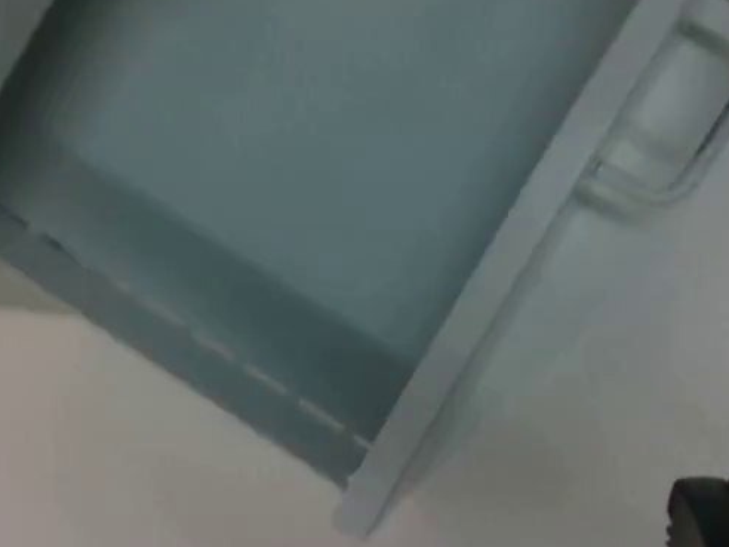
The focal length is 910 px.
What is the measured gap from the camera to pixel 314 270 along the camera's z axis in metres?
0.343

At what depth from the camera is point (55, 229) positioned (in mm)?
348

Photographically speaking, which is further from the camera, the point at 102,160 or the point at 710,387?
the point at 102,160

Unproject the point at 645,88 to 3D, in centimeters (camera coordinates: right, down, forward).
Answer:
(9.5, -6.3, 31.1)

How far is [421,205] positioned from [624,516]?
0.128 m

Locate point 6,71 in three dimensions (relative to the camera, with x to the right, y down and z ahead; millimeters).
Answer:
(-110, -62, 285)

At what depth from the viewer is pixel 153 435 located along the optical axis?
1.176 feet

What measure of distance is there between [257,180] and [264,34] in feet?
0.183

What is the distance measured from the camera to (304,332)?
0.338m

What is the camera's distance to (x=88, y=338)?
1.232ft

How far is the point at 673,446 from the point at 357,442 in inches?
4.21

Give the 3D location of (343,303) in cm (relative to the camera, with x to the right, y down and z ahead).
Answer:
(-0.8, 1.1, 33.7)

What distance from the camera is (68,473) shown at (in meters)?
0.370

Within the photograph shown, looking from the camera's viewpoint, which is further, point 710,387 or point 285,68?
point 285,68

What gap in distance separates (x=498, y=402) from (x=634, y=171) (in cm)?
9.1

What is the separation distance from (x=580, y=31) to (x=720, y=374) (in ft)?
0.417

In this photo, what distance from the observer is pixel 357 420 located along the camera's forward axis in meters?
0.326

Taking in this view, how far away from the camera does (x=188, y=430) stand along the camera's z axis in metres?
0.353

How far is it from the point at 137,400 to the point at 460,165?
0.158 metres

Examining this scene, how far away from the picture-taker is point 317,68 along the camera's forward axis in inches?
13.92
